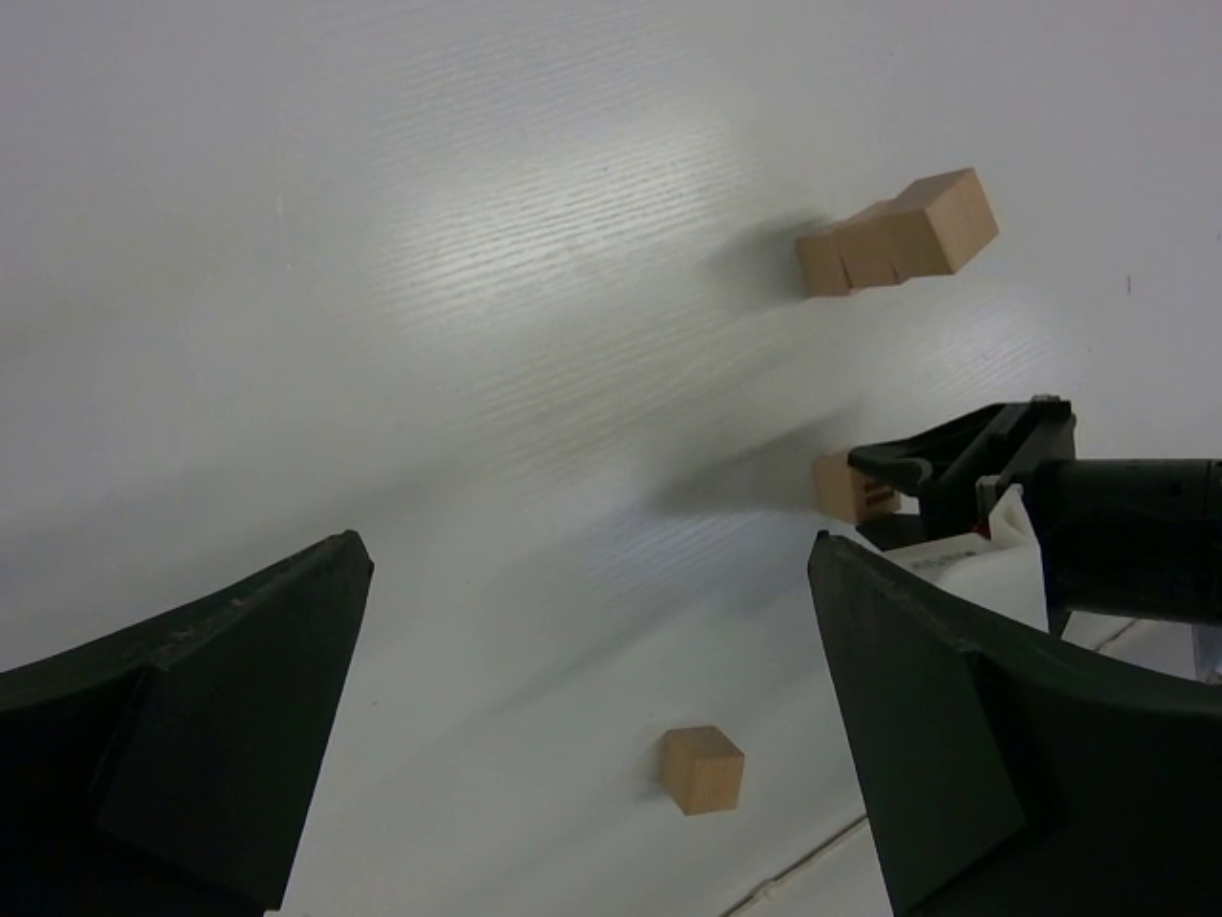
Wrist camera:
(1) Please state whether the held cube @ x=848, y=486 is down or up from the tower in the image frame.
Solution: down
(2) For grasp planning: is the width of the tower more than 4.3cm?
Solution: no
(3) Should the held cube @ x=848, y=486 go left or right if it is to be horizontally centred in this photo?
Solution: left
